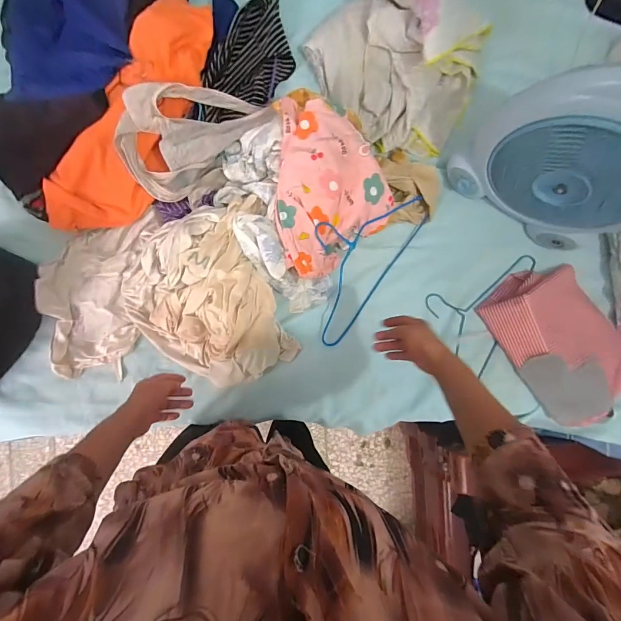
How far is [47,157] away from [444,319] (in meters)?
0.896

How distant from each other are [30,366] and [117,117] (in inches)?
21.27

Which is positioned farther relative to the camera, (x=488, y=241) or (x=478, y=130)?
(x=488, y=241)

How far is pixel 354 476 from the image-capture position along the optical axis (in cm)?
133.7

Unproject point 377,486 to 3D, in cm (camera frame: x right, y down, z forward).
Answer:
(26.0, 67.9, 135.1)

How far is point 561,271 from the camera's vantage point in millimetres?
780

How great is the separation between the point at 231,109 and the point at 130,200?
0.288m

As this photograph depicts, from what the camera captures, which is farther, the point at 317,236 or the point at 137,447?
the point at 137,447

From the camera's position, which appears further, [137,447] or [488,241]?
[137,447]

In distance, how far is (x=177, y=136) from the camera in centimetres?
66.5

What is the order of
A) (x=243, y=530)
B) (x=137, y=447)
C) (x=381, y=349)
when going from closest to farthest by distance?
(x=243, y=530)
(x=381, y=349)
(x=137, y=447)

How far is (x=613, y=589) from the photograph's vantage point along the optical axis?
24.7 cm

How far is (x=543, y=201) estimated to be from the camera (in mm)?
669

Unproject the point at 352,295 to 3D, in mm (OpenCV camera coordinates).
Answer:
(95, -34, 787)

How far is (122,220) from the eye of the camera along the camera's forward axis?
73.6 centimetres

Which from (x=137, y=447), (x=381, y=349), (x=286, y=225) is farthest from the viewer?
(x=137, y=447)

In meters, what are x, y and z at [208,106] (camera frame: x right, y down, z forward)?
(-0.214, -0.428, 0.733)

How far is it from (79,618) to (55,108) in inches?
32.39

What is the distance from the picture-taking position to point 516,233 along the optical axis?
817mm

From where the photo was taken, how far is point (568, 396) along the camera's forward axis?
75.6 centimetres

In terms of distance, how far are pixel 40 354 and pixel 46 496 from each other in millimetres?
494

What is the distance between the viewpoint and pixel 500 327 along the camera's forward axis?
0.790 m

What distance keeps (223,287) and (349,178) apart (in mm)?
326
